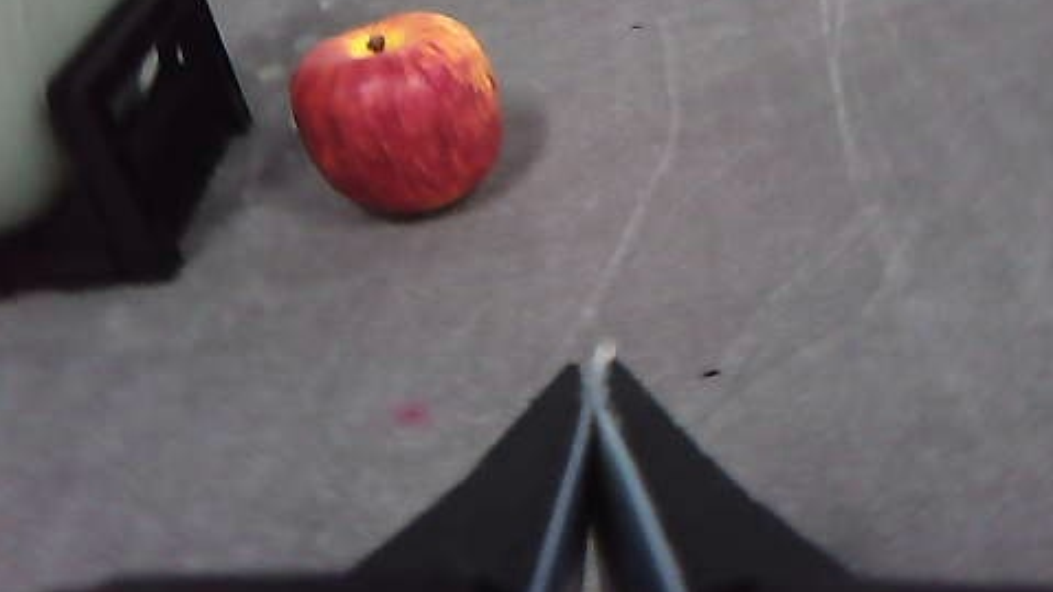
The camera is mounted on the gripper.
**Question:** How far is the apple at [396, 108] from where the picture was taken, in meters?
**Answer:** 0.340 meters, roughly.

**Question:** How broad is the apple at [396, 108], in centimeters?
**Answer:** About 7.2 centimeters.

